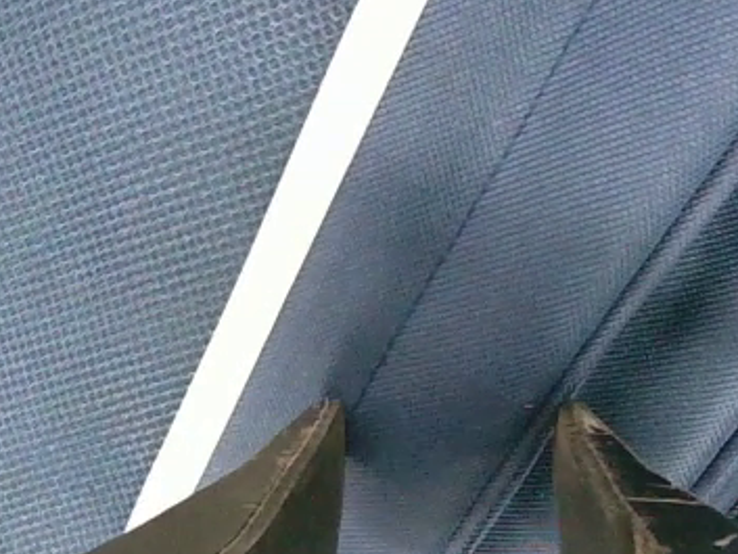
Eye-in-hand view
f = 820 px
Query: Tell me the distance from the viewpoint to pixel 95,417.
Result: I'd estimate 6.2 in.
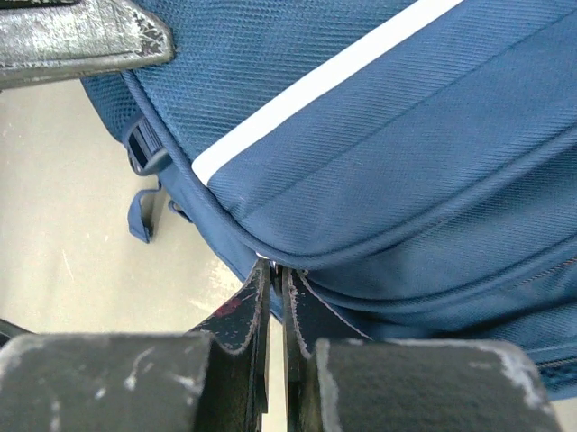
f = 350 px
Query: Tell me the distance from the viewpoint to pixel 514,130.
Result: I'd estimate 4.2 in.
